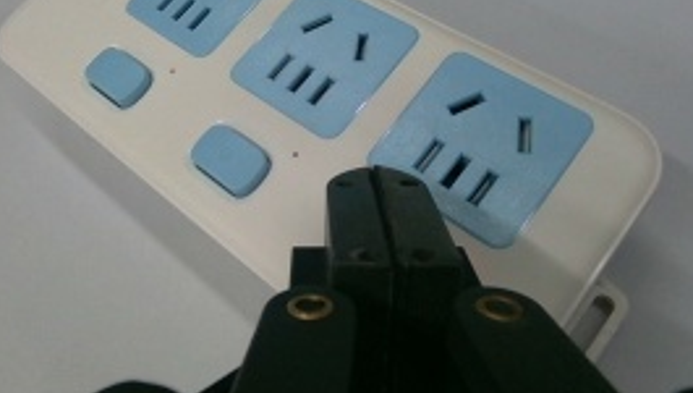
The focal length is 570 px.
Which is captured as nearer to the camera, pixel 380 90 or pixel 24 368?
pixel 380 90

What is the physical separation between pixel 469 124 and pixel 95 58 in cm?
9.6

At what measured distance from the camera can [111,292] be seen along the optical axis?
0.490ft

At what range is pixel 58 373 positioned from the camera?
0.14 meters

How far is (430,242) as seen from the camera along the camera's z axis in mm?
77

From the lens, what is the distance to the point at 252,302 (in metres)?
0.14

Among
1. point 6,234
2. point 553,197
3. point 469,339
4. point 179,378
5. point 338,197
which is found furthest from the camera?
point 6,234

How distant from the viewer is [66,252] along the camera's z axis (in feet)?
0.51

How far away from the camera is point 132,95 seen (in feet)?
0.45

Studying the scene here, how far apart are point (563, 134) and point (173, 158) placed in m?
0.08

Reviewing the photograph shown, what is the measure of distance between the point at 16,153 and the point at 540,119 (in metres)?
0.15

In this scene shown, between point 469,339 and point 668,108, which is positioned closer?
point 469,339

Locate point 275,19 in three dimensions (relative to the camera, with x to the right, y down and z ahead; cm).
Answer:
(-1.8, -4.4, 13.9)

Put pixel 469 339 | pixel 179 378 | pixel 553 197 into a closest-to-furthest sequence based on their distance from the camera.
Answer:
pixel 469 339
pixel 553 197
pixel 179 378

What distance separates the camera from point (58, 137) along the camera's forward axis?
0.17 meters

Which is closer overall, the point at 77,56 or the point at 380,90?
the point at 380,90

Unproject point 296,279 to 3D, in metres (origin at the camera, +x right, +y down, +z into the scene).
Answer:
(-0.008, 0.012, 0.085)

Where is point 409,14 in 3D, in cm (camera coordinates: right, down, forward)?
(1.5, -4.3, 13.3)

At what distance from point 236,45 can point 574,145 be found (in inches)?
3.16

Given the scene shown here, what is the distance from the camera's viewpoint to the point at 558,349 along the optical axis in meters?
0.06

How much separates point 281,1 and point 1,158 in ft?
0.35

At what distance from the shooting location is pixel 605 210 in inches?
4.30

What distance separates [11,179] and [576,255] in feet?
0.52
